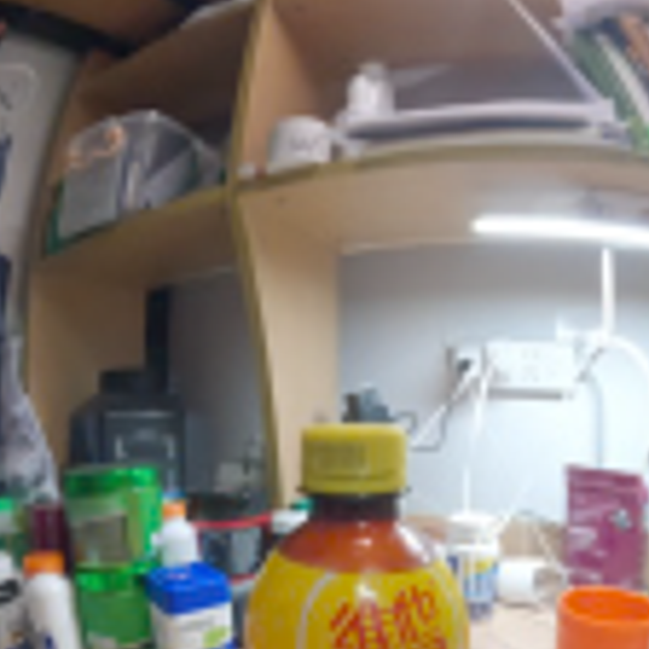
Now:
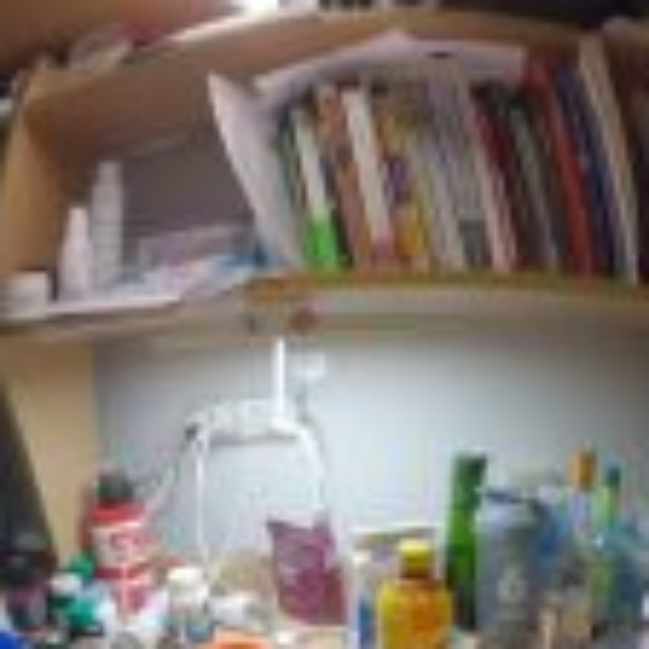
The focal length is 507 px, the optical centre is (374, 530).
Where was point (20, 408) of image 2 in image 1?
[264, 288]
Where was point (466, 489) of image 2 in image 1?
out of view
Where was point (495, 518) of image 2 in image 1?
out of view
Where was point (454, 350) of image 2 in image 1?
out of view
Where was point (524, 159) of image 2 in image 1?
out of view
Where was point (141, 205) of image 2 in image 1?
hidden
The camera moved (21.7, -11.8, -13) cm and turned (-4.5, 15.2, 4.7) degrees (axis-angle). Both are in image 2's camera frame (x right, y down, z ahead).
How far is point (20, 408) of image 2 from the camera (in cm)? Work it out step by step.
Same point in image 1: (264, 288)
Lens distortion: too large to triangulate
Estimated depth ≈ 54.9 cm
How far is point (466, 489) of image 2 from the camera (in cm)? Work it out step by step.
Same point in image 1: out of view, so can't triangulate
Estimated depth ≈ 67.5 cm
